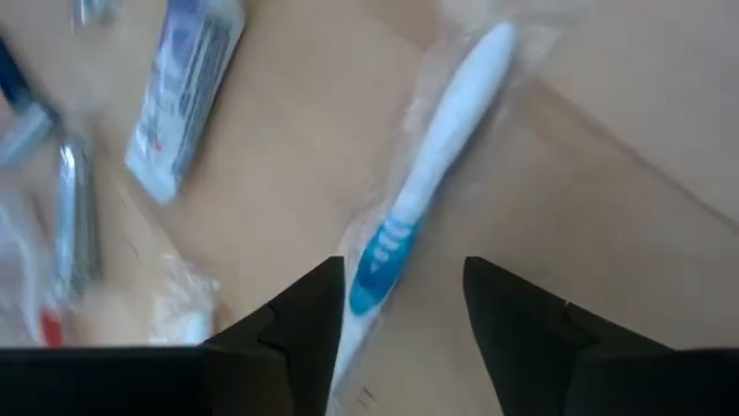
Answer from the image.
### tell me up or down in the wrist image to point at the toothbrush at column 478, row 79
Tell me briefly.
Camera frame says up.

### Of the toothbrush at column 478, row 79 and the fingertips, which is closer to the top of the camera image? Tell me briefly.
The toothbrush at column 478, row 79 is nearer the top of the camera image than the fingertips.

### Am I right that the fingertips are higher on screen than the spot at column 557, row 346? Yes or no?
Yes.

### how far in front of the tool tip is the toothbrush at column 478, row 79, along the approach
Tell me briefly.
The toothbrush at column 478, row 79: 13 millimeters.

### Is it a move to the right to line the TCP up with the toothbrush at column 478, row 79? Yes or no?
Yes

